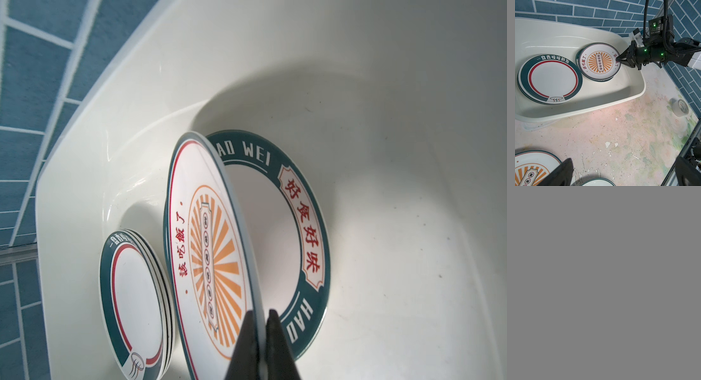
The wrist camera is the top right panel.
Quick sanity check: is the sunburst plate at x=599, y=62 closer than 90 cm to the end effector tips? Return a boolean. true
